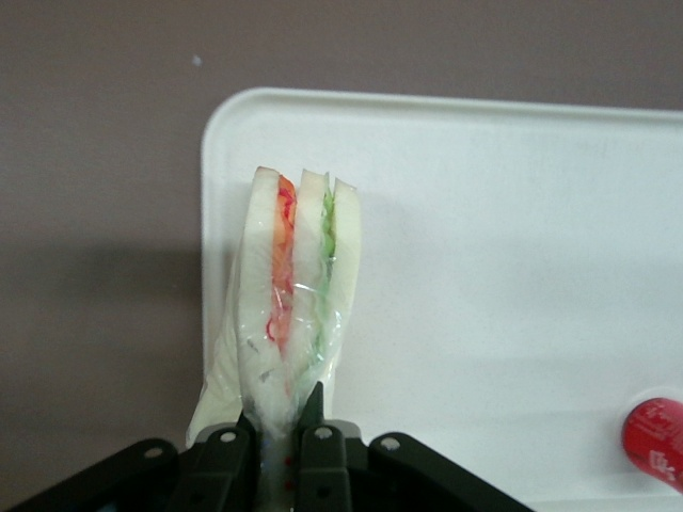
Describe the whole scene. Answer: A black gripper reaches in from the bottom of the view and holds a sandwich in clear plastic wrap over the left side of a white tray. A red can, only partly in view, lies at the right. The tray sits on a plain brownish-grey surface.
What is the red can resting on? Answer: A white tray
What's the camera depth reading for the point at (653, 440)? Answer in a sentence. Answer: It's roughly 25.2 centimeters from the lens.
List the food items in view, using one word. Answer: Sandwich
